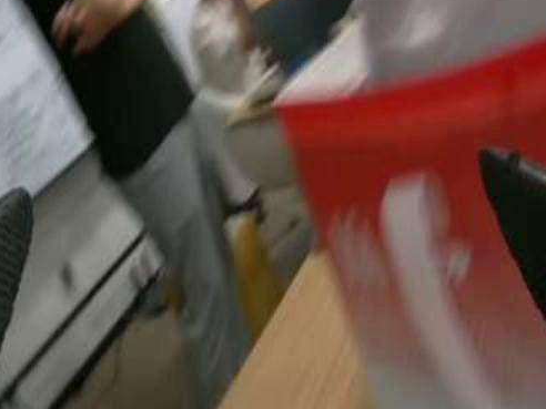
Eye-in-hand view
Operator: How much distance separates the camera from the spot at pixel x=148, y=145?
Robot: 133.5cm
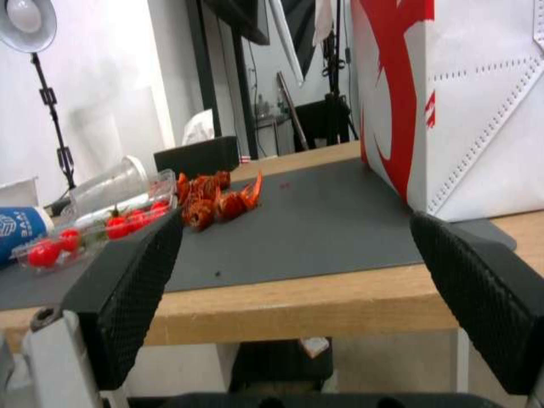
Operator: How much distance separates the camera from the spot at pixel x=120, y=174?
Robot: 64.2cm
